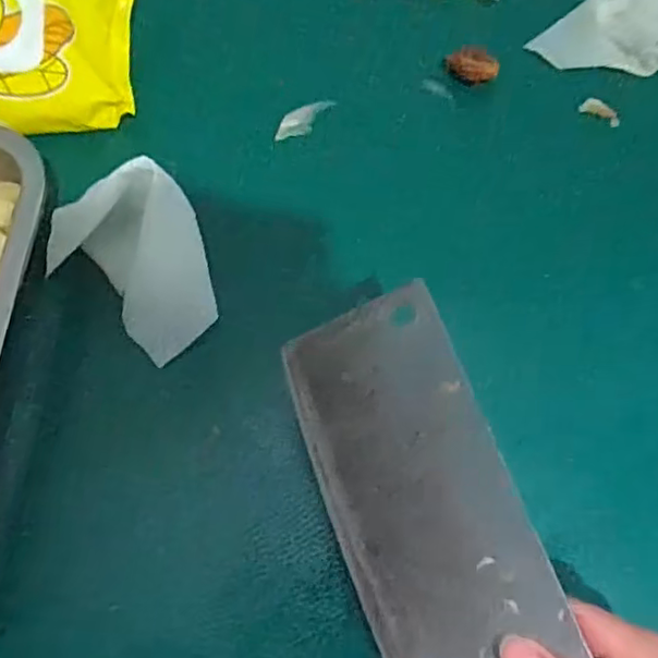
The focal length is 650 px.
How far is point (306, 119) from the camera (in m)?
0.403
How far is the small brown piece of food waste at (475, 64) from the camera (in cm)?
40.3
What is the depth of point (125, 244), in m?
0.331
